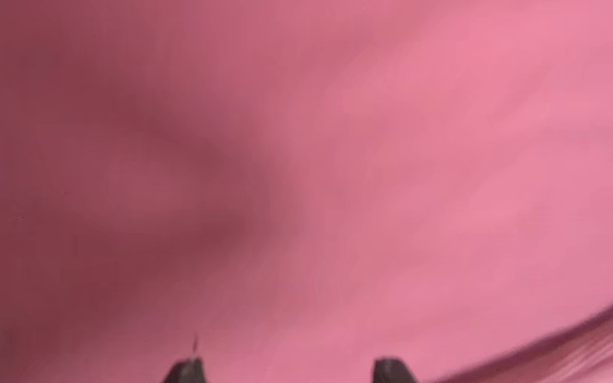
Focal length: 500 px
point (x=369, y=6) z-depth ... 12.3 centimetres.
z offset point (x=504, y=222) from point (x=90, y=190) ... 4.4 centimetres.
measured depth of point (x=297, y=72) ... 12.0 centimetres.
